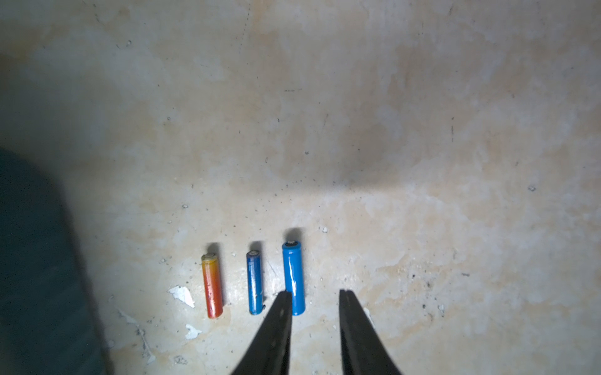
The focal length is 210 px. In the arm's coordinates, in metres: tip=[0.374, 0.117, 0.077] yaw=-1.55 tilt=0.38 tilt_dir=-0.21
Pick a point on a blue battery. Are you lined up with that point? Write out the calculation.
Blue battery: at (291, 247)
Spot straight below the gripper: (300, 254)
Offset right in the picture ≈ -0.007 m
Offset up in the picture ≈ 0.004 m
Picture right, in the arm's axes = (cos(yaw), sin(yaw)) = (cos(-1.55), sin(-1.55)) = (0.021, -1.000)
Picture up, in the arm's axes = (-sin(yaw), cos(yaw)) = (1.000, 0.021)
Move = offset right * picture right + offset up * picture up = -0.007 * (0.021, -1.000) + 0.004 * (1.000, 0.021) = (0.004, 0.007) m
Target = tip + move = (0.374, 0.117) + (0.004, 0.007) = (0.378, 0.124) m
Length of the move = sqrt(0.004^2 + 0.007^2) = 0.008 m
Lined up (within 0.02 m)? 0.008 < 0.02, so yes
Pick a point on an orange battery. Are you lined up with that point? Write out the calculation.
Orange battery: at (211, 275)
Spot straight below the gripper: (300, 254)
Offset right in the picture ≈ -0.061 m
Offset up in the picture ≈ -0.014 m
Picture right, in the arm's axes = (cos(yaw), sin(yaw)) = (cos(-1.55), sin(-1.55)) = (0.021, -1.000)
Picture up, in the arm's axes = (-sin(yaw), cos(yaw)) = (1.000, 0.021)
Move = offset right * picture right + offset up * picture up = -0.061 * (0.021, -1.000) + (-0.014) * (1.000, 0.021) = (-0.015, 0.061) m
Target = tip + move = (0.374, 0.117) + (-0.015, 0.061) = (0.359, 0.178) m
Length of the move = sqrt((-0.015)^2 + 0.061^2) = 0.063 m
Lined up (within 0.02 m)? 0.063 >= 0.02, so no
